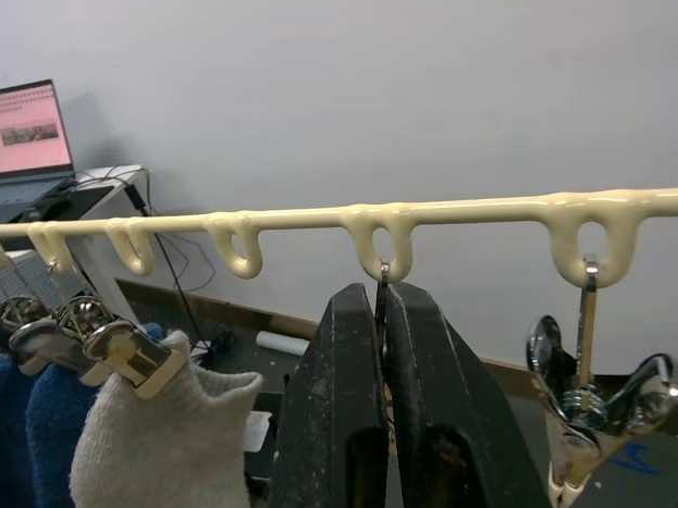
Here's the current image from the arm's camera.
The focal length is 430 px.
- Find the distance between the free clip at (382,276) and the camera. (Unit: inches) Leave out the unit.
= 4.1
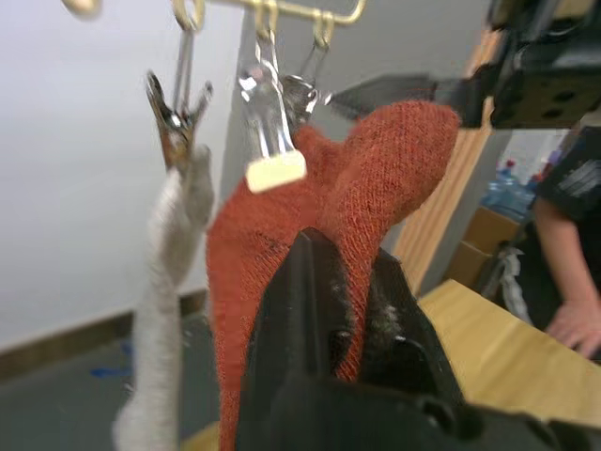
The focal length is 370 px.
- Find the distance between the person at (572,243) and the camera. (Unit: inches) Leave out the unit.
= 32.4
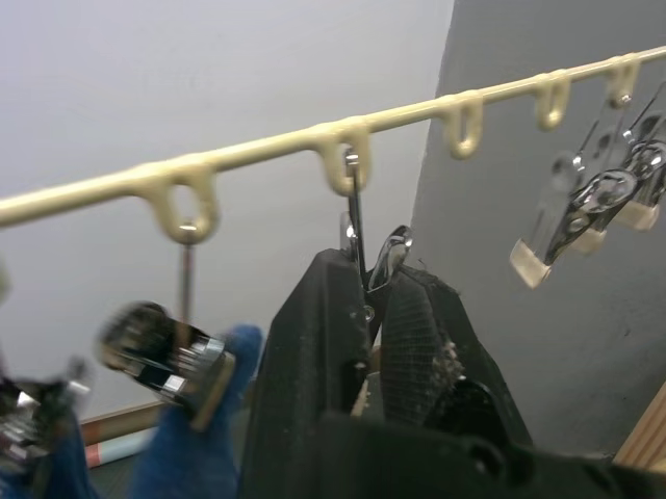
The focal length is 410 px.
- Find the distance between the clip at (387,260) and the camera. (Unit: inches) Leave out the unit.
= 4.2
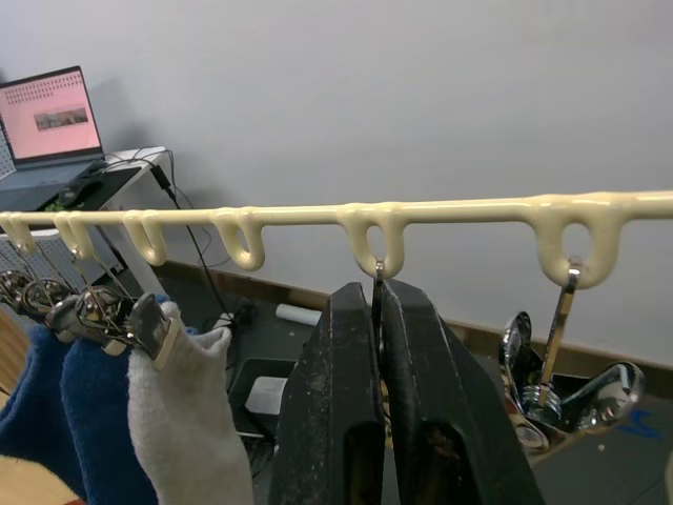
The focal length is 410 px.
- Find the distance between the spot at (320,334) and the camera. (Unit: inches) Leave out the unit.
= 3.0
